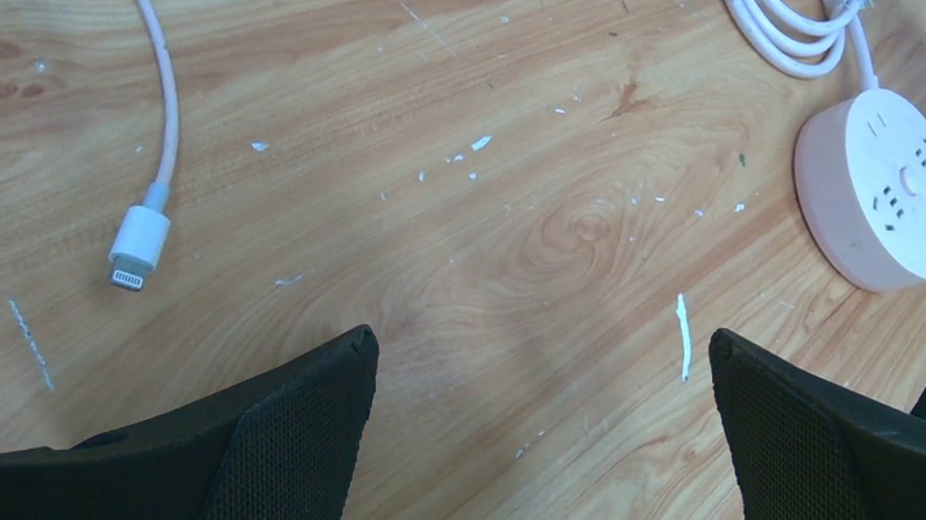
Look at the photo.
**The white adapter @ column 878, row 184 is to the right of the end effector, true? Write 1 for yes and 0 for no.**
1

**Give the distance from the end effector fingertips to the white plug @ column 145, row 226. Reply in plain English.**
Straight-line range from the fingertips to the white plug @ column 145, row 226: 3.8 in.

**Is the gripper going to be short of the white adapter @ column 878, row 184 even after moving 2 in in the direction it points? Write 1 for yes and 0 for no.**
1

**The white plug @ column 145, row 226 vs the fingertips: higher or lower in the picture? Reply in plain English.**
In the picture, the white plug @ column 145, row 226 appears higher than the fingertips.

